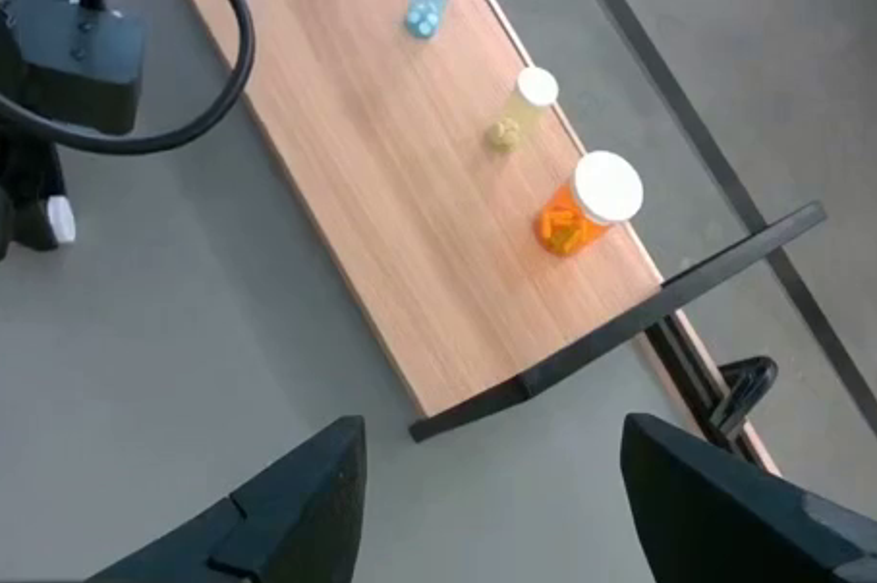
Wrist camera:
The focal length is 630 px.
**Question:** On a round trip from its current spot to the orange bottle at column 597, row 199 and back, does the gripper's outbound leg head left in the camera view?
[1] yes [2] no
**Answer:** 2

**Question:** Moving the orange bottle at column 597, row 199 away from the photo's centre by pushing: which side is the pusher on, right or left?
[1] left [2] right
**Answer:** 1

